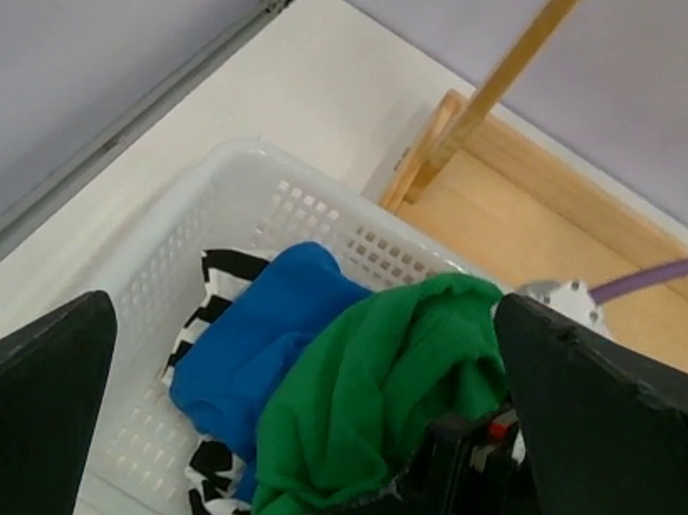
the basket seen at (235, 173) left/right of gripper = left
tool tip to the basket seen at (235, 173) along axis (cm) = 25.0
